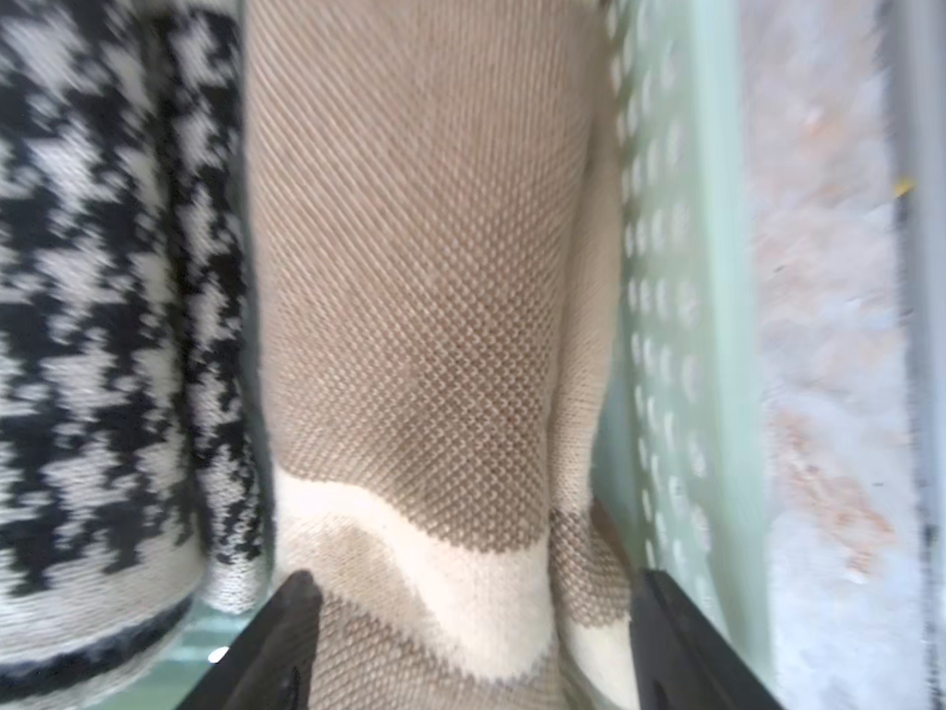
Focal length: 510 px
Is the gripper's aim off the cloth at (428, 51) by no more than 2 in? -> no
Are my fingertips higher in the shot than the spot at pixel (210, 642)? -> Yes.
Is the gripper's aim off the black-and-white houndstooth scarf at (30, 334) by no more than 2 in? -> no
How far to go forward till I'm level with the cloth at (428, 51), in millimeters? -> 64 mm forward.
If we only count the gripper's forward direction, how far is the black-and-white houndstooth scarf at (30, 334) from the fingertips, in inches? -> 2.0 in along the approach axis.
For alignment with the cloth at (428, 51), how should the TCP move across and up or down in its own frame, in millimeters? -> You'd move 13 mm left and 82 mm up.
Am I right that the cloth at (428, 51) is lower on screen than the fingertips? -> No.
